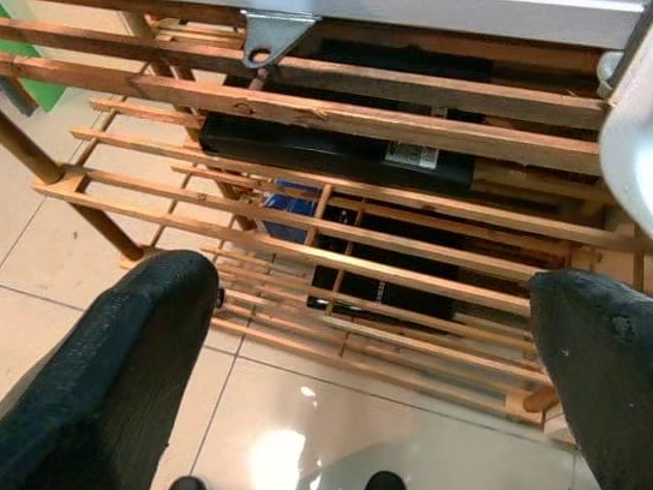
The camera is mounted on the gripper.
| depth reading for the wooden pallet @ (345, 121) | 234 mm. |
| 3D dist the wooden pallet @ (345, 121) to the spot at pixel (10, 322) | 911 mm. |
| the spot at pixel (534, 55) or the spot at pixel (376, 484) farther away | The spot at pixel (376, 484). |
